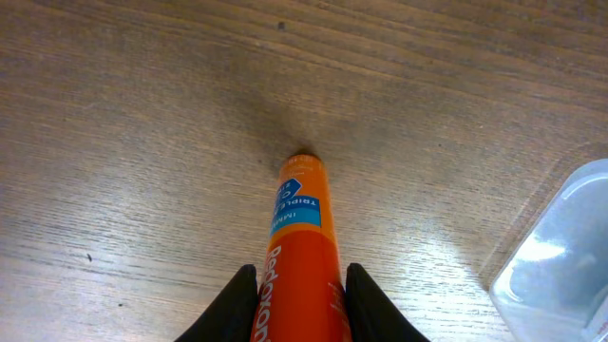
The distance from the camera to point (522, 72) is 15.9 centimetres.
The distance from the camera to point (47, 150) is 17.9 centimetres.
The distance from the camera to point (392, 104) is 16.6 centimetres.
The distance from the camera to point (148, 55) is 15.9 centimetres.
